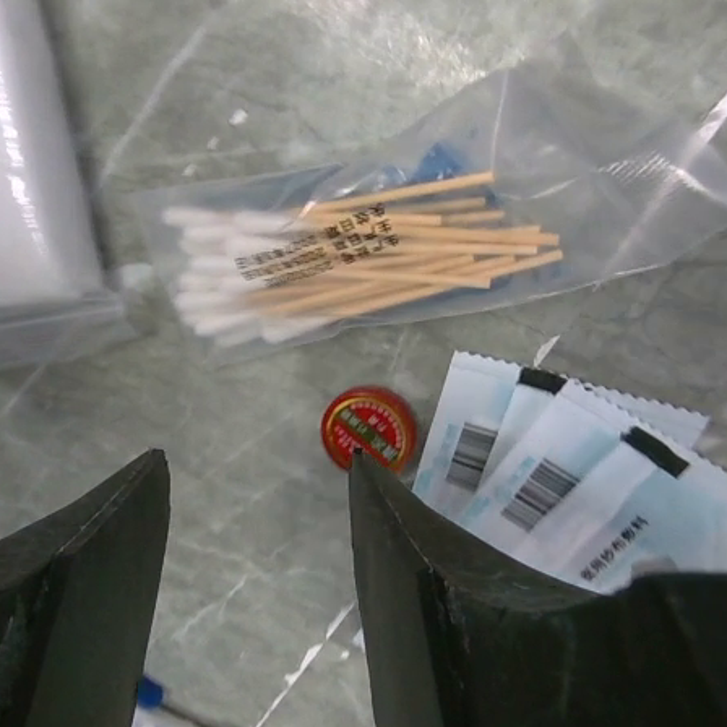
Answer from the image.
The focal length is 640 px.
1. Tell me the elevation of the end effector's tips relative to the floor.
Approx. 4.2 centimeters
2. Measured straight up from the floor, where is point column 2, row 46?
Approx. 2.0 centimeters
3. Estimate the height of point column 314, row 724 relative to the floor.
Approx. 0.0 centimeters
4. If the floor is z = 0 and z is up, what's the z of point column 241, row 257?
Approx. 1.6 centimeters
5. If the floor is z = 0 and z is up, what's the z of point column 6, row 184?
Approx. 2.2 centimeters
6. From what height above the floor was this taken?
Approx. 16.7 centimeters
